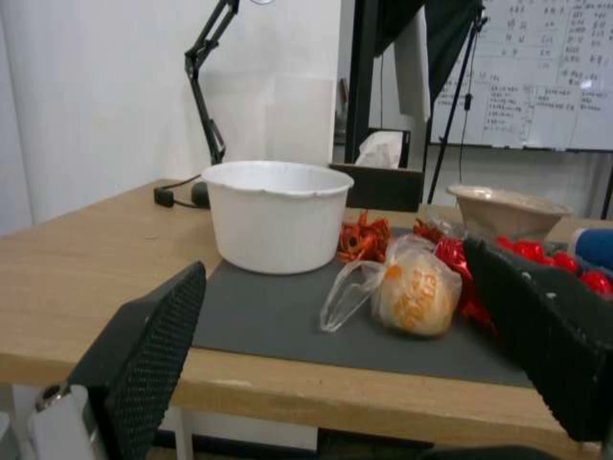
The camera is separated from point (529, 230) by 53.0 cm.
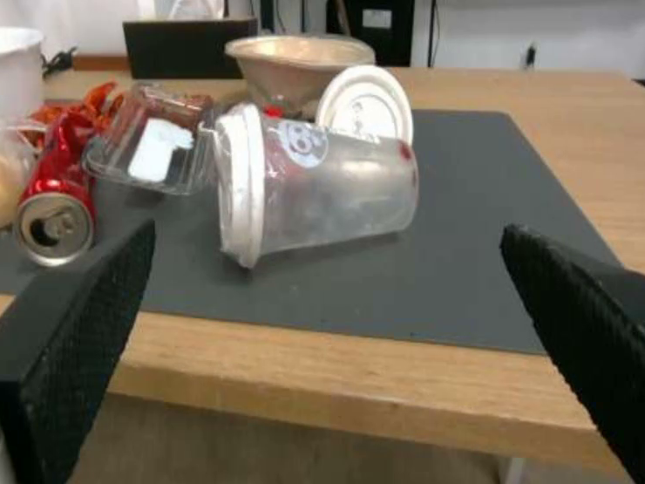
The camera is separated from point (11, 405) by 6.1 cm.
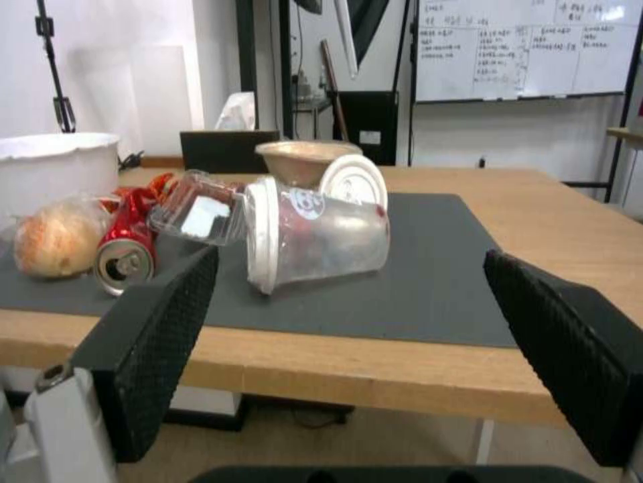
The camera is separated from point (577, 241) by 39.6 cm.
